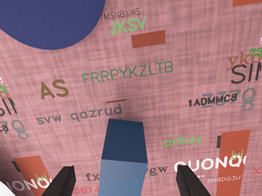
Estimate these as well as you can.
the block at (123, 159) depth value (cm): 13
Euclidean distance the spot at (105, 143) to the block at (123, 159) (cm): 2
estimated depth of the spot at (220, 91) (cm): 16
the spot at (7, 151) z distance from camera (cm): 19
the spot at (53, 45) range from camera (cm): 14
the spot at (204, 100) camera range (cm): 17
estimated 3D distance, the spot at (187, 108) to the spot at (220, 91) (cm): 3
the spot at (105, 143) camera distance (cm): 14
